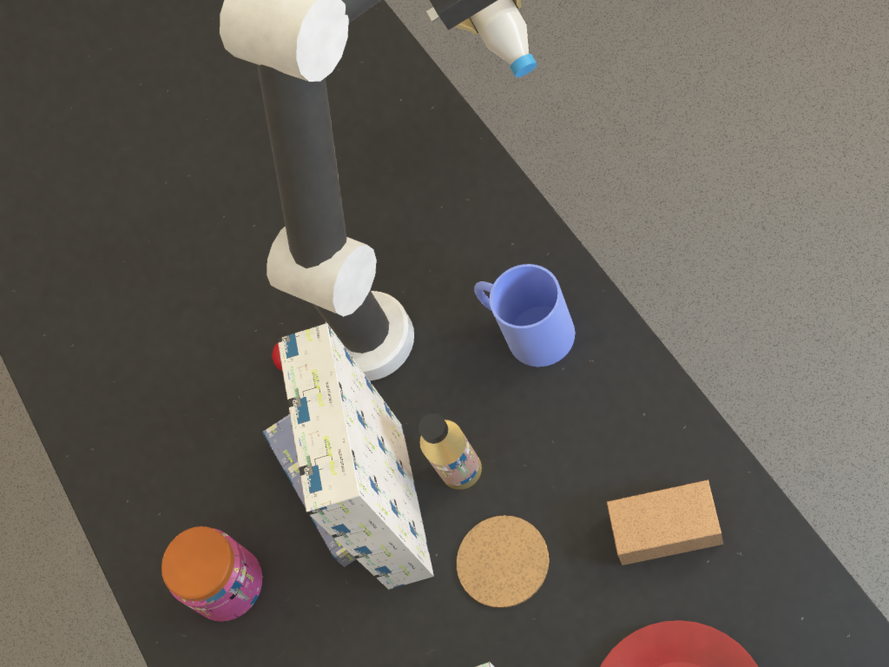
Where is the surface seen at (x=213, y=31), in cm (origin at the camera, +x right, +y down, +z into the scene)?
(-33.5, -43.7, 194.4)

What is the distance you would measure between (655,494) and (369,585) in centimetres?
34.0

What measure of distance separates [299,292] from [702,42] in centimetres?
153.7

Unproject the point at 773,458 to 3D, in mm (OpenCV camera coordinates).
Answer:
(569, 216, 2324)

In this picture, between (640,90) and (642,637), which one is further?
(640,90)

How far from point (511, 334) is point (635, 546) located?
276 millimetres

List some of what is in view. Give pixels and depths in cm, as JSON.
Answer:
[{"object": "jar", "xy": [212, 573], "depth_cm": 146.9}, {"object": "box", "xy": [352, 458], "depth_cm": 128.1}]

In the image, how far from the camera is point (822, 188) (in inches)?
99.37

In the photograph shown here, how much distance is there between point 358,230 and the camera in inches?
68.24

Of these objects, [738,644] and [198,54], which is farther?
[198,54]

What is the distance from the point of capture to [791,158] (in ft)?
8.425

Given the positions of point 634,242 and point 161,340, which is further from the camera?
point 634,242

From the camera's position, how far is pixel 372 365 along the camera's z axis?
1.602m

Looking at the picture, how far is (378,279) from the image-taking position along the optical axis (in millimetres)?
1694

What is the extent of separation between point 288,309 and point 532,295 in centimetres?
32.4

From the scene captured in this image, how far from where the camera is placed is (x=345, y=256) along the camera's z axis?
143.7cm

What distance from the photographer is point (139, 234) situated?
5.963 feet

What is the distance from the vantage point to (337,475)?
1.276m
